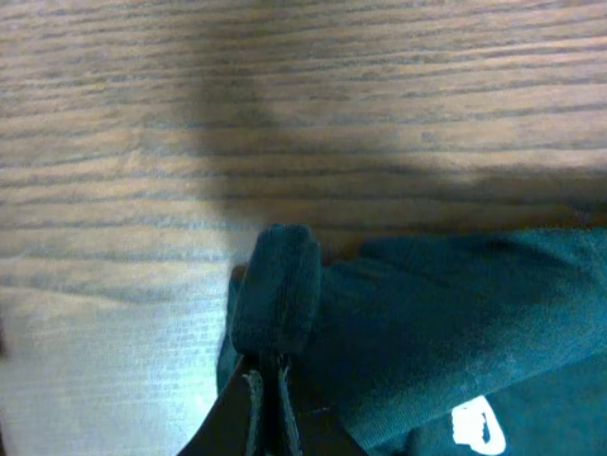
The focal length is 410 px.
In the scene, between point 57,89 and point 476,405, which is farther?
point 476,405

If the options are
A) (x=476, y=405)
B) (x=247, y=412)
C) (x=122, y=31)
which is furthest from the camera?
(x=476, y=405)

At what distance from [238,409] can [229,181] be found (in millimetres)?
131

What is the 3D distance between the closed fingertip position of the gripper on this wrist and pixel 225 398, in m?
0.026

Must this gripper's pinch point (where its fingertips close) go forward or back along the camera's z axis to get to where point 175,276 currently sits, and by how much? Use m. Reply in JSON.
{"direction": "forward", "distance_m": 0.093}

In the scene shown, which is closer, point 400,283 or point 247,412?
point 247,412

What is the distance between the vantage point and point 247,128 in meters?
0.183

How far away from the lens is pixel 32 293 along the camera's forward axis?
183mm

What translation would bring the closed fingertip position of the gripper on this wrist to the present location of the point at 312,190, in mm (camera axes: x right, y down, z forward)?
(12, -51, 94)

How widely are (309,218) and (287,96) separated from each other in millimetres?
55

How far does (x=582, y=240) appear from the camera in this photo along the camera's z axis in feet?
0.616

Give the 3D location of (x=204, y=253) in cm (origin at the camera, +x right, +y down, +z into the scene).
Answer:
(-4.6, 1.2, 18.8)

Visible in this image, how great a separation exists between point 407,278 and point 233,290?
0.261 feet

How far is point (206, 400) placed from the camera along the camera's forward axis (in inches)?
7.68

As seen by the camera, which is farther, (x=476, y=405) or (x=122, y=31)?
(x=476, y=405)

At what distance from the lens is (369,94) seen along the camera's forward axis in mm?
186

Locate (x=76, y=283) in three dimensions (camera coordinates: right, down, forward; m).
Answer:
(-0.107, 0.026, 0.184)

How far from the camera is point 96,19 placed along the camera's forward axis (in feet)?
0.570

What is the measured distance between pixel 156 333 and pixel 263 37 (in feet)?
0.473

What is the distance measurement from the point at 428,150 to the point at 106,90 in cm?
14.7

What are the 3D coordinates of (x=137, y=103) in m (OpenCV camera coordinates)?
(-0.075, -0.056, 0.179)

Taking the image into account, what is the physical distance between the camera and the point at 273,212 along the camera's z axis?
188mm

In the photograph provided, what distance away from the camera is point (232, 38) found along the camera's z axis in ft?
0.587

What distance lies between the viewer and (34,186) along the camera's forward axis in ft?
0.585

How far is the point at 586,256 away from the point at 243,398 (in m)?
0.177

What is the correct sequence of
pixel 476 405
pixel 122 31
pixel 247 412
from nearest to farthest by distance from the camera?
pixel 247 412
pixel 122 31
pixel 476 405

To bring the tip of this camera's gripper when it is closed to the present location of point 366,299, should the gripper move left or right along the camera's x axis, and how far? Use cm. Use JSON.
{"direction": "right", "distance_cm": 3.6}
